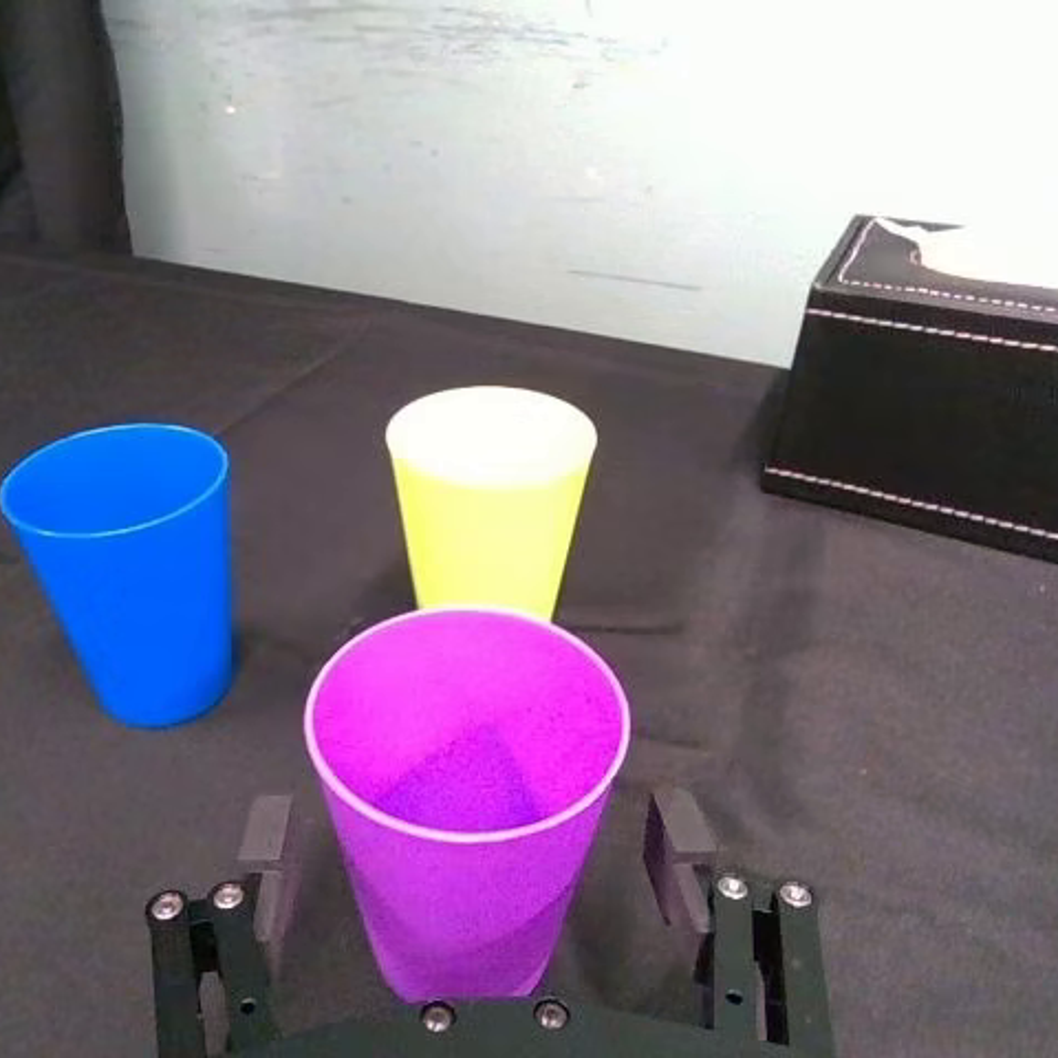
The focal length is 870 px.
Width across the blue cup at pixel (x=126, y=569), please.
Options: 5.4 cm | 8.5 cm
5.4 cm
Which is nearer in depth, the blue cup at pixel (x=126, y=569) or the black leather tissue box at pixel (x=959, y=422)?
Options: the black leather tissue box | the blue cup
the blue cup
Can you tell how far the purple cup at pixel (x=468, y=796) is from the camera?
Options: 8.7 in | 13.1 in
8.7 in
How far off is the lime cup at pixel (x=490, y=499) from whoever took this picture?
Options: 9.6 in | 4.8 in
9.6 in
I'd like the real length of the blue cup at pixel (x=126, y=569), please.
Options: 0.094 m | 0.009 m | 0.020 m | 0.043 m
0.094 m
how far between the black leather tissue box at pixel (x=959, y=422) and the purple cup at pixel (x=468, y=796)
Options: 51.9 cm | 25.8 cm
25.8 cm
